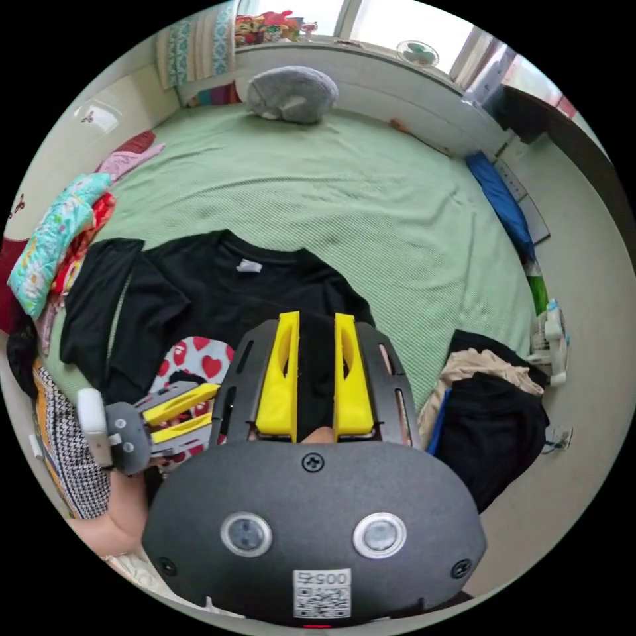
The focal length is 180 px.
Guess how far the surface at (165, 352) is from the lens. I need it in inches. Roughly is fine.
9 in
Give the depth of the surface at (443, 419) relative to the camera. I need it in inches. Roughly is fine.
7 in
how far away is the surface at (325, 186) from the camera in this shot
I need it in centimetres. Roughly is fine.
36 cm
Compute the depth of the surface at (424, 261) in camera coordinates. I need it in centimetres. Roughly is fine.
33 cm
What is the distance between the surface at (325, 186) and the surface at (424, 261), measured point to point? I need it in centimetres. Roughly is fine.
28 cm
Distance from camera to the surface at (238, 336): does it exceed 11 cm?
yes
